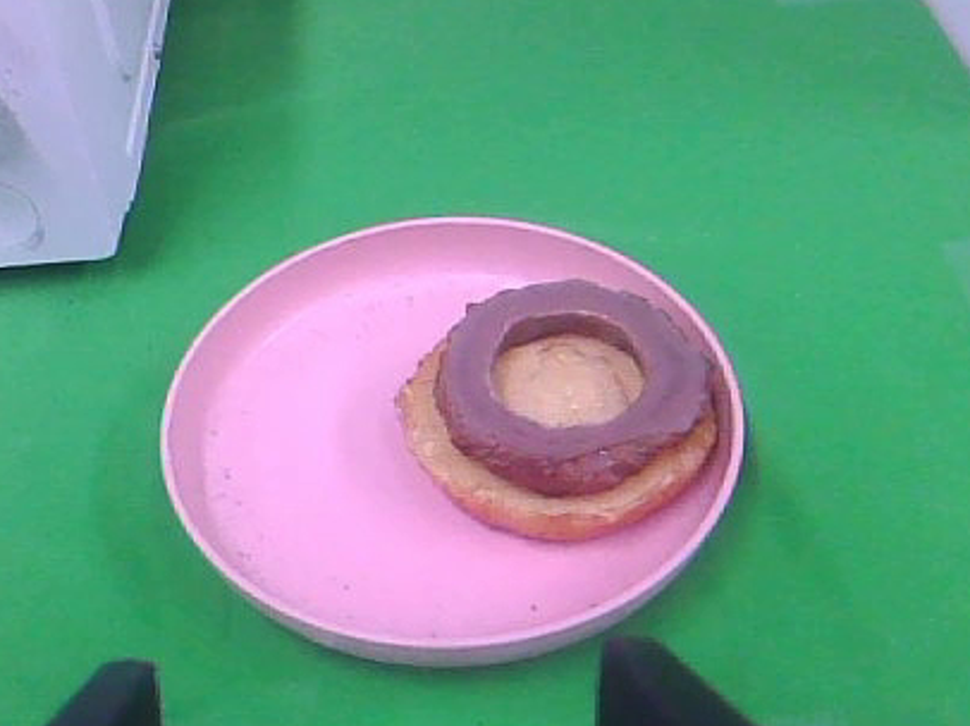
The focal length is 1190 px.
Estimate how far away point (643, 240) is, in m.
0.539
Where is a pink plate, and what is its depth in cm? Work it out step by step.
Position in the image: (299, 490)
Edge pixels: (163, 441), (741, 441)
Size in pixels = 741 − 163 = 578 px
Real size ≈ 21.1 cm
Depth = focal length × real size ÷ size in pixels = 1190 × 21.1 ÷ 578 = 43.4 cm
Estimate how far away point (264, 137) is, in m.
0.609
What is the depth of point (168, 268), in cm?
55.1
